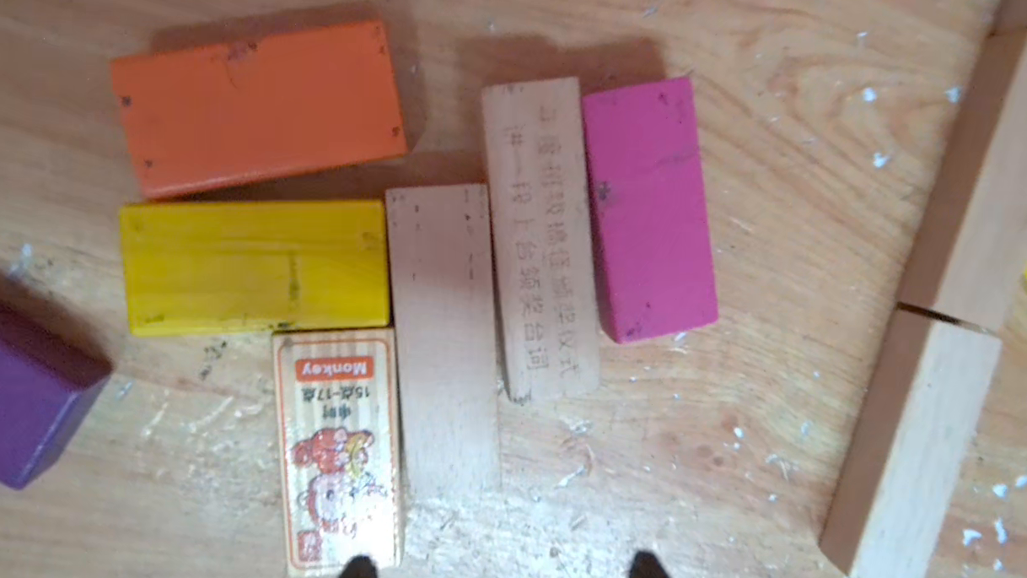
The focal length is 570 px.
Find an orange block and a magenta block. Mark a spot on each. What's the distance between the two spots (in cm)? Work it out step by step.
Orange block: pixel (285, 105), depth ≈ 12.9 cm
Magenta block: pixel (651, 218), depth ≈ 14.4 cm
Offset in the image plane ≈ 9.0 cm
Depth offset = 14.4 − 12.9 = 1.5 cm
Straight-line distance = √(offset in the image plane² + depth offset²) = √(9.0² + 1.5²) = 9.1 cm
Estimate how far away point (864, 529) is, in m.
0.165
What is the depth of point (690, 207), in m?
0.145
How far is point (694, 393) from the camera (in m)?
0.167
